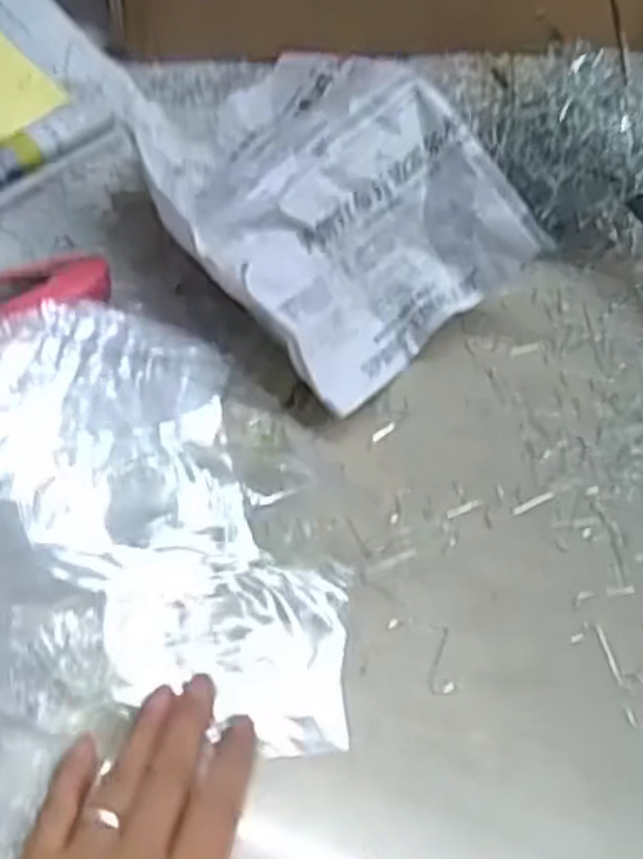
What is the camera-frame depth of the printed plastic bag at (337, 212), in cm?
58.1
